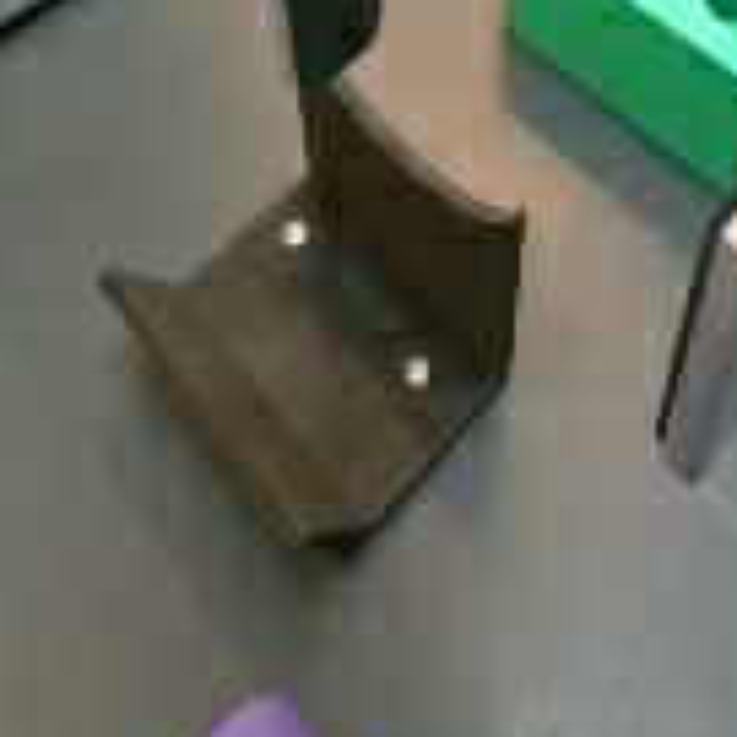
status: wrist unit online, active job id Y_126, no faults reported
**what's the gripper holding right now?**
nothing that i can see

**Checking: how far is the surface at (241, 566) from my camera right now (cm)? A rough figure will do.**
~31 centimeters

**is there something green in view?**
yes, in the top right

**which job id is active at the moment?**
Y_126

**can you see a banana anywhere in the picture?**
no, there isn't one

